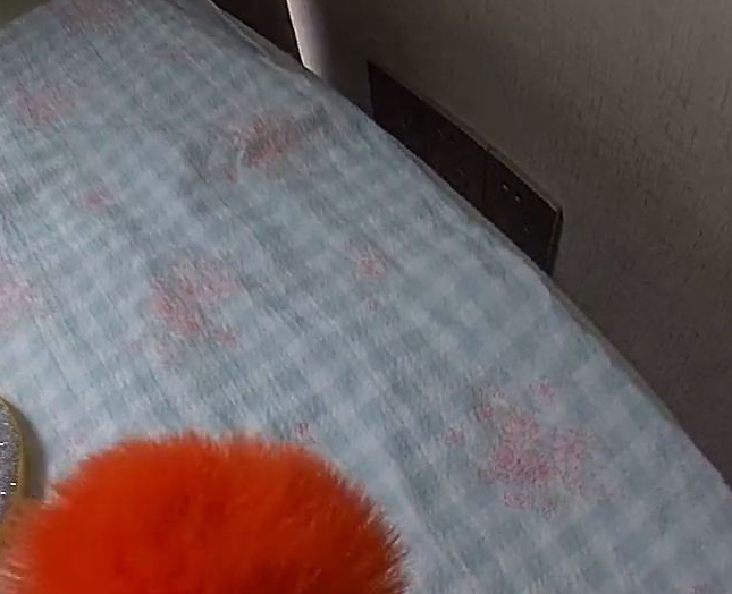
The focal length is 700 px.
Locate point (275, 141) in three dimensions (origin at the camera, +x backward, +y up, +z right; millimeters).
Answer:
(-373, 85, -46)

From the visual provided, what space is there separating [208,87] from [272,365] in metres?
0.19

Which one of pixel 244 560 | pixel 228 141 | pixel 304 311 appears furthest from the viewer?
pixel 228 141

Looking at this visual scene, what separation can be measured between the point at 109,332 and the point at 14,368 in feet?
0.18

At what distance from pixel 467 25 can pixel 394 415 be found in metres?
0.36

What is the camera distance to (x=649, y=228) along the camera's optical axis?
1.547 feet

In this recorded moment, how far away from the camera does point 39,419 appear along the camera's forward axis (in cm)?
29.8

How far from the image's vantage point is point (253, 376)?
0.30m

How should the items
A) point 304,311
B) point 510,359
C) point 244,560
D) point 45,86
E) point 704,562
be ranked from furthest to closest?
point 45,86 > point 304,311 > point 510,359 > point 704,562 > point 244,560

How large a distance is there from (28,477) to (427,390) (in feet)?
0.60

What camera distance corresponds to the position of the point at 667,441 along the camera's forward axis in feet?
0.84

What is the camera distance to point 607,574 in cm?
24.6

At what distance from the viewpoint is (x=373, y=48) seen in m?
0.65

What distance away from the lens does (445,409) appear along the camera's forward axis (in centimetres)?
28.4

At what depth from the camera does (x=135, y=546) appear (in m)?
0.07

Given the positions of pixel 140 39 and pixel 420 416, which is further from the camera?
pixel 140 39

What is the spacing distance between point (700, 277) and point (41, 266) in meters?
0.42

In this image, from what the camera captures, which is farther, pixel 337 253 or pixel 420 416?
pixel 337 253

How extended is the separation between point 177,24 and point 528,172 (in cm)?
29.8

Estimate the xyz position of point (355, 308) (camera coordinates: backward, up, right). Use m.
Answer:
(-0.313, -0.005, -0.005)

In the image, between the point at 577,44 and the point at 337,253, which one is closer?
the point at 337,253

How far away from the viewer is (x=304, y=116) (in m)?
0.38

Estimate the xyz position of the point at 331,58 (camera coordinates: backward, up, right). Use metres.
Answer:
(-0.737, 0.262, -0.027)
